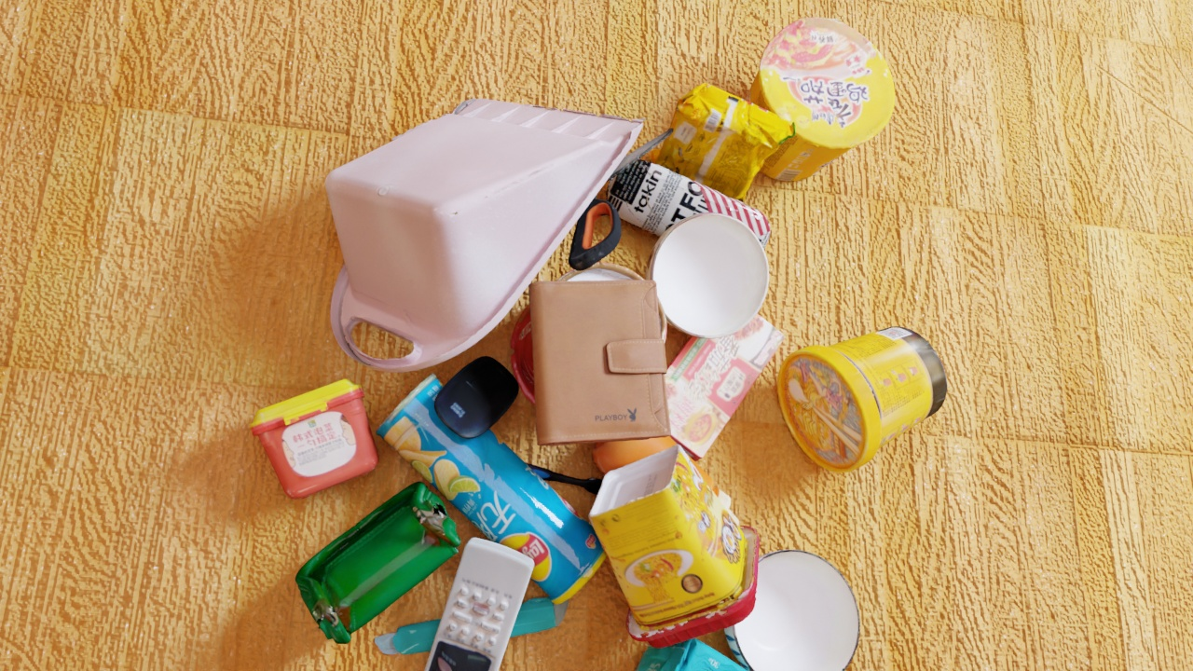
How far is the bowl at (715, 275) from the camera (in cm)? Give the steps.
Edge pixels: (707, 212), (707, 338)
Real span: about 11.6 cm
Span in pixels = 338 - 212 = 126 px
Focal length: about 860 px
Depth = focal length * real span / span in pixels = 860 * 11.6 / 126 = 79.2 cm
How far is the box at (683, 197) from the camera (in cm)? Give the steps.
Edge pixels: (614, 176), (766, 244)
Real span: about 16.5 cm
Span in pixels = sqrt((766 - 614)^2 + (244 - 176)^2) = 167 px
Depth = focal length * real span / span in pixels = 860 * 16.5 / 167 = 85.0 cm
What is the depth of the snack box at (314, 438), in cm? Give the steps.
Edge pixels: (251, 432), (362, 389)
Real span: about 9.8 cm
Span in pixels = sqrt((362 - 251)^2 + (432 - 389)^2) = 119 px
Depth = focal length * real span / span in pixels = 860 * 9.8 / 119 = 70.8 cm
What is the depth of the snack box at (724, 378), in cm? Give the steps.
Edge pixels: (762, 316), (675, 439)
Real span: about 14.4 cm
Span in pixels = sqrt((762 - 675)^2 + (439 - 316)^2) = 151 px
Depth = focal length * real span / span in pixels = 860 * 14.4 / 151 = 82.0 cm
